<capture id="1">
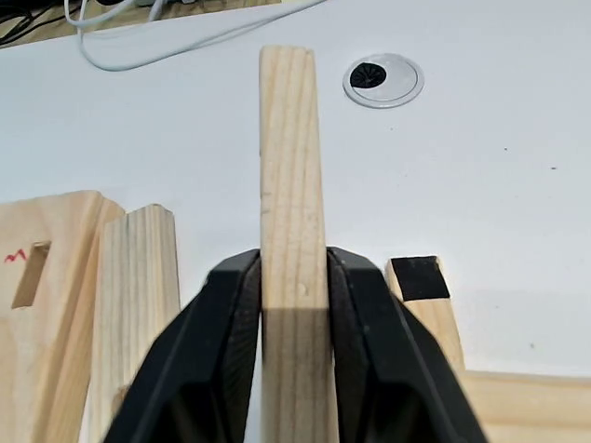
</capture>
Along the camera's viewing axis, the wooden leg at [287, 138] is 11.2 centimetres out.
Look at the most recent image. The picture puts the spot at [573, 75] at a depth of 20.2 centimetres.
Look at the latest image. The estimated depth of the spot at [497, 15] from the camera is 24.2 centimetres.
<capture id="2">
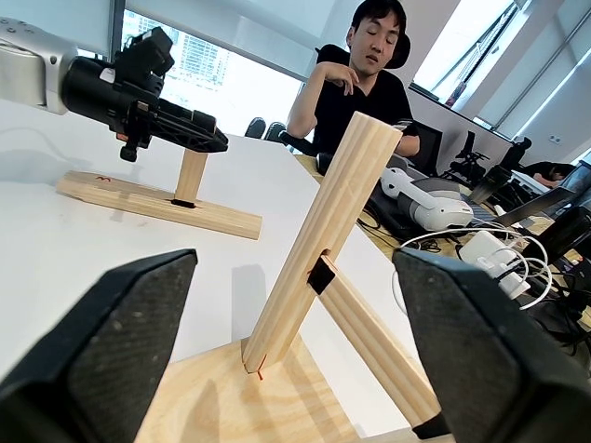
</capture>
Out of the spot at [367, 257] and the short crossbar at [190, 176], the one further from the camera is the spot at [367, 257].
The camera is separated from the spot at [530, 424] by 4.5 centimetres.
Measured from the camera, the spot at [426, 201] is 61.5 centimetres away.
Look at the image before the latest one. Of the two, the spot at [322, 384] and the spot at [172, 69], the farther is the spot at [172, 69].
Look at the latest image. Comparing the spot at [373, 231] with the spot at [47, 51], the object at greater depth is the spot at [373, 231].
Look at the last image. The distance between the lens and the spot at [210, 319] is 27.8 centimetres.
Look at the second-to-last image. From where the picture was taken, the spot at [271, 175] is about 10.6 centimetres away.
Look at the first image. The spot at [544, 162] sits 17.2 centimetres from the camera.
